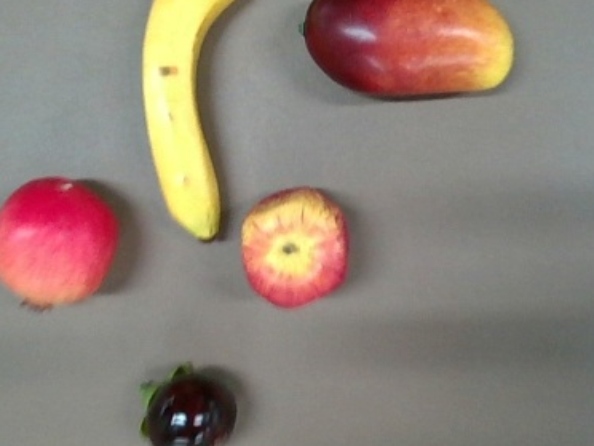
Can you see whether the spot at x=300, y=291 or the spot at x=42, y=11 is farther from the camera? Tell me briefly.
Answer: The spot at x=42, y=11 is the more distant one.
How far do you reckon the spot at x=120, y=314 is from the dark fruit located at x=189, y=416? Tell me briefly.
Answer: About 9.3 centimetres, straight-line.
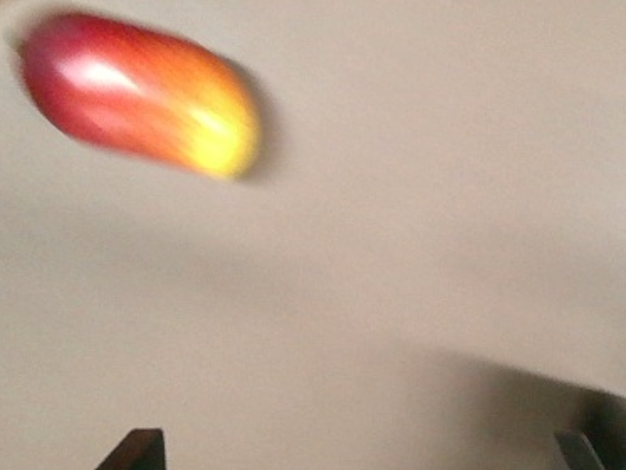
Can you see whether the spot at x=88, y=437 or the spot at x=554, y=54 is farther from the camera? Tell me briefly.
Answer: The spot at x=88, y=437 is the more distant one.
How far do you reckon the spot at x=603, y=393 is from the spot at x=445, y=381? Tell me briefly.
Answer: About 8.6 centimetres, straight-line.
